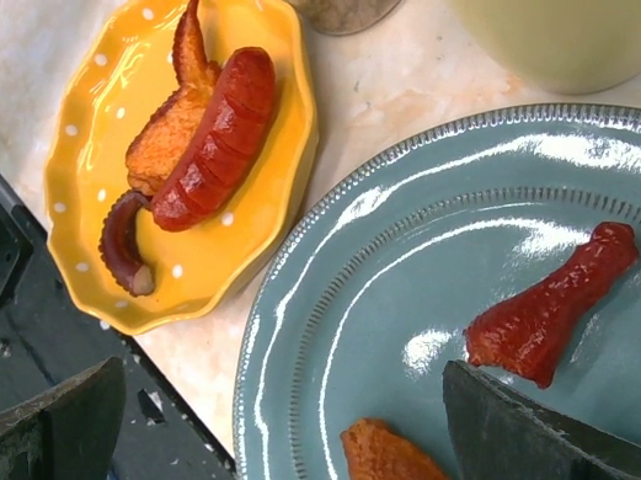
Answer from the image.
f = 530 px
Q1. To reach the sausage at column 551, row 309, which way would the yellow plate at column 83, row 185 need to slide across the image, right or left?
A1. right

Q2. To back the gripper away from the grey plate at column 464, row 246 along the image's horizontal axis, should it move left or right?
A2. left

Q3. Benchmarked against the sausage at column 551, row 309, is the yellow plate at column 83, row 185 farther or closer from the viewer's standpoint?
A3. farther

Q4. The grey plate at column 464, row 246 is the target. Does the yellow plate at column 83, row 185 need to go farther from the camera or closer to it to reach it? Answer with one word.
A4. closer

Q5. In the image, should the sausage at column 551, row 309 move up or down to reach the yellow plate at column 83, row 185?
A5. up

